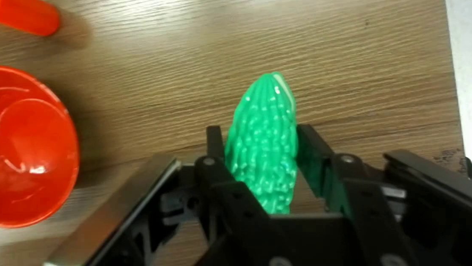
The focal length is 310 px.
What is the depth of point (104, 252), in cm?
8.0
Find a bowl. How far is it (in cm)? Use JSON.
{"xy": [7, 141], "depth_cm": 34.3}
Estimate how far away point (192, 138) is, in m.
0.33
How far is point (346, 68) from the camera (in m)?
0.30
